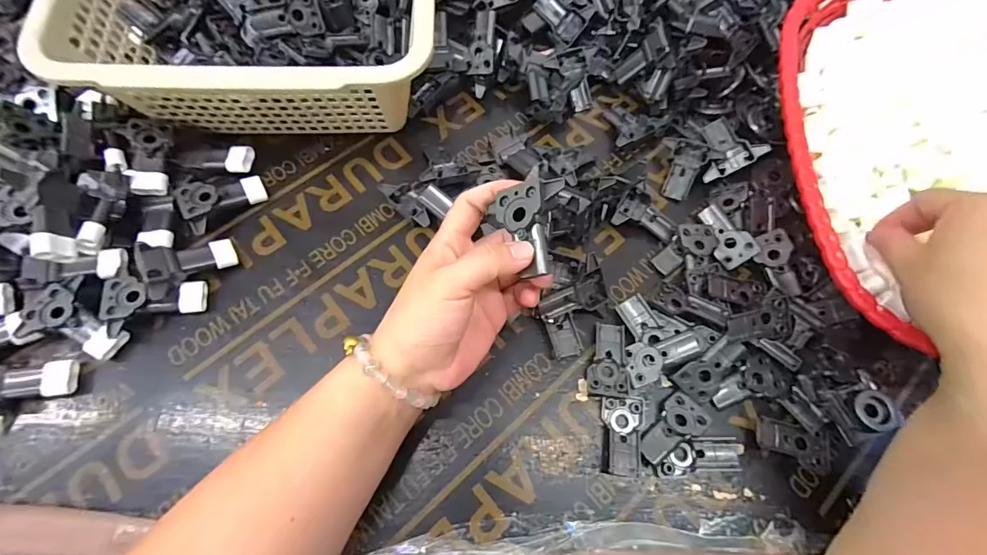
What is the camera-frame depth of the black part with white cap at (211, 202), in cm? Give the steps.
Opposite edges: (181, 217), (259, 176)
Actual size across the view ≈ 7.9 cm
Apparent size = √((259 - 181)² + (217 - 176)²) = 88 px
Focal length ≈ 430 px
Distance from the camera = focal length · actual size / apparent size = 430 · 7.9 / 88 = 38.6 cm
